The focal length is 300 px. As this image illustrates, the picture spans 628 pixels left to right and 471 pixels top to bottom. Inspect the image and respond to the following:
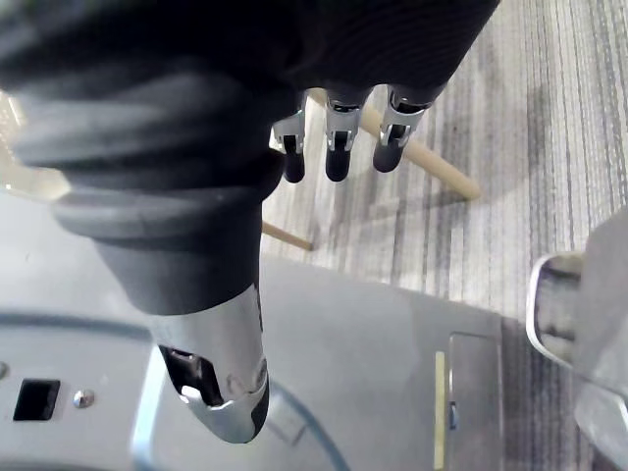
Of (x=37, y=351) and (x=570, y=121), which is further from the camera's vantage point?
(x=570, y=121)

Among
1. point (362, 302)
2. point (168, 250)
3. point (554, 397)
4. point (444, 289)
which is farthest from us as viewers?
point (444, 289)

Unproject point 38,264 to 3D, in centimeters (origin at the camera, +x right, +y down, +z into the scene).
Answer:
(-13.6, 0.9, 15.0)

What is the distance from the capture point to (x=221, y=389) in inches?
2.66

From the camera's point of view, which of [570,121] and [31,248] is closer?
[31,248]

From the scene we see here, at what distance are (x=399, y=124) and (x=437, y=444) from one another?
326mm

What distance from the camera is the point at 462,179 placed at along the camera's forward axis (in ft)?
1.902

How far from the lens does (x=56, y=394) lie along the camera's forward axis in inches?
5.67

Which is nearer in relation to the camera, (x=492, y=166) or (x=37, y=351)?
(x=37, y=351)

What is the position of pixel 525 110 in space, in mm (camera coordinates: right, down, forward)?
(426, -264, 577)

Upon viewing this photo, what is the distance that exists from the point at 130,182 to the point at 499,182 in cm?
67.3

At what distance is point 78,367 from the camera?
151 millimetres

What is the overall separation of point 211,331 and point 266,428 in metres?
0.172

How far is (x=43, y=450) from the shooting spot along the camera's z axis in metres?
0.136

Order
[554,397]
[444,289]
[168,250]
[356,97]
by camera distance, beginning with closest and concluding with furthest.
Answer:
[168,250]
[356,97]
[554,397]
[444,289]

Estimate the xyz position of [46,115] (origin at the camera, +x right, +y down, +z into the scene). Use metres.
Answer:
(-0.041, -0.021, 0.046)

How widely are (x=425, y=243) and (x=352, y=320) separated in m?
0.453

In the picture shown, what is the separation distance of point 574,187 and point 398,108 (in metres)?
0.548

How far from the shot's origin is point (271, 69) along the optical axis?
0.165 ft

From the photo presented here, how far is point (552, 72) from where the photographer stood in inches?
21.97

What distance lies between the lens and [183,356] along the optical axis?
0.063 m

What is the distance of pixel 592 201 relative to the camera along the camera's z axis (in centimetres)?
47.9

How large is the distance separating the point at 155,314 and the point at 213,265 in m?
0.017
